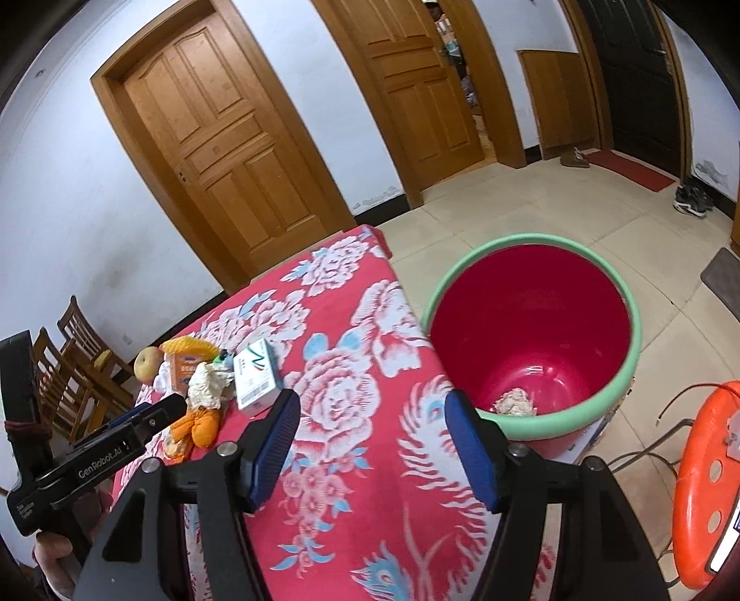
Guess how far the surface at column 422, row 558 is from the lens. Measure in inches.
5.0 in
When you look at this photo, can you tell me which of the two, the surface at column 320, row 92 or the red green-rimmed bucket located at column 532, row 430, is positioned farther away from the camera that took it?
the surface at column 320, row 92
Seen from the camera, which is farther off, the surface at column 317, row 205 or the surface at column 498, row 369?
the surface at column 317, row 205
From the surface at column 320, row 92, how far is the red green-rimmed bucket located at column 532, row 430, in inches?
65.6 in
